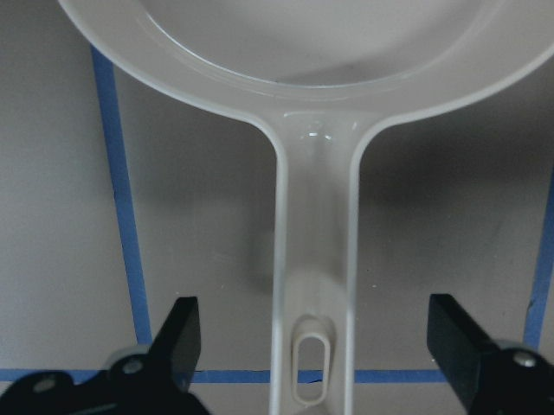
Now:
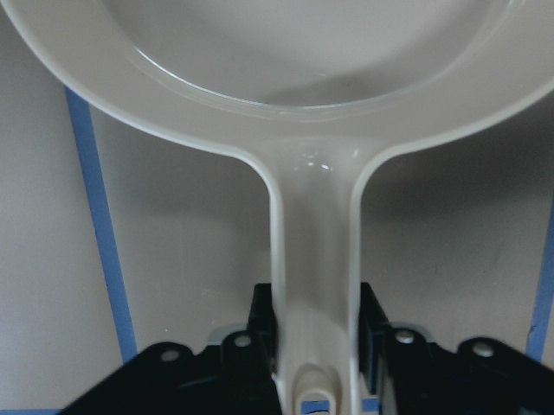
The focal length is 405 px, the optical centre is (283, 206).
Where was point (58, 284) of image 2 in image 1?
[76, 245]
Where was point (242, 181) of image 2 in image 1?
[255, 148]
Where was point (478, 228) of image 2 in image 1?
[479, 200]
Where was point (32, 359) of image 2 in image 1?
[47, 319]
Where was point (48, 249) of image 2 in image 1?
[68, 210]
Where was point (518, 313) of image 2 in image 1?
[517, 286]
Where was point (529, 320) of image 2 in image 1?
[528, 294]
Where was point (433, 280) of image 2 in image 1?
[435, 251]
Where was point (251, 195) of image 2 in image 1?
[263, 162]
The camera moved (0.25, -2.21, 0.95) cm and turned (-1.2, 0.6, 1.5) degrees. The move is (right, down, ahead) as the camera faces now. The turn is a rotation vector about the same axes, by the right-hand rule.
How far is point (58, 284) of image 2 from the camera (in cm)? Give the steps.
In image 1: (76, 245)
Lens distortion: small
Corrected for the turn = (76, 245) rotated by (1.2, -0.6, -1.5) degrees = (72, 242)
Parallax in y = 242 − 284 = -42 px
Pixels from centre = 242 − 206 = 36 px
Depth = (focal length × move down − pixels from centre × move ahead) ÷ parallax = (405 × (-2.21) − 36 × 0.95) ÷ (-42) = (-895.05 − 34.2) ÷ (-42) = -929.25 ÷ (-42) = 22.1 cm
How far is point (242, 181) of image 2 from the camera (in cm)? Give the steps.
In image 1: (255, 148)
Lens distortion: small
Corrected for the turn = (255, 148) rotated by (1.2, -0.6, -1.5) degrees = (249, 140)
Parallax in y = 140 − 181 = -41 px
Pixels from centre = 140 − 206 = -66 px
Depth = (focal length × move down − pixels from centre × move ahead) ÷ parallax = (405 × (-2.21) − (-66) × 0.95) ÷ (-41) = (-895.05 − (-62.7)) ÷ (-41) = -832.35 ÷ (-41) = 20.3 cm
